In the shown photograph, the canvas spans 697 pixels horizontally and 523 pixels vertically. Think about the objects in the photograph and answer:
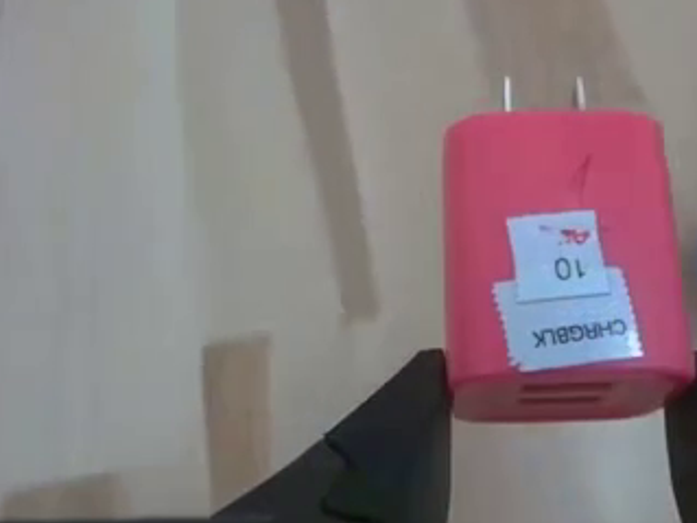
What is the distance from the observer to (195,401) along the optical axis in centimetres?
17.7

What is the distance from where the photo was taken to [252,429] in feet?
0.568

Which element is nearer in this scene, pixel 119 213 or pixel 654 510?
pixel 654 510

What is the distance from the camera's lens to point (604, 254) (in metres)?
0.087

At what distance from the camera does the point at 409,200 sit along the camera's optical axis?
19.5 cm

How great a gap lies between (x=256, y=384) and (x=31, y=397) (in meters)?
0.050

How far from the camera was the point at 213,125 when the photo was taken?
0.206 meters

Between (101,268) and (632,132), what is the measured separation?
5.52 inches

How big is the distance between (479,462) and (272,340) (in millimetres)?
59

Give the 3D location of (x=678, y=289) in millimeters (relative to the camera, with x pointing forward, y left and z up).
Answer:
(86, -42, -4)

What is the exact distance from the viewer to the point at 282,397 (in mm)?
176

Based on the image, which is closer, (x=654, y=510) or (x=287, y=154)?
(x=654, y=510)

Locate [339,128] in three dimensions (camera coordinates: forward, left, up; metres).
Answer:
(0.205, 0.002, 0.038)

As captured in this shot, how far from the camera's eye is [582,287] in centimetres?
8.6

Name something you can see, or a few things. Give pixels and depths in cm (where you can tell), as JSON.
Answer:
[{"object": "pink charger block", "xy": [560, 263], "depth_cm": 8.8}, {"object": "prongs", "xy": [508, 95]}]

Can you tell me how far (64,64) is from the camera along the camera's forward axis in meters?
0.216

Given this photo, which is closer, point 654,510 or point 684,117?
point 654,510

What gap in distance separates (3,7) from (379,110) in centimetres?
11.1
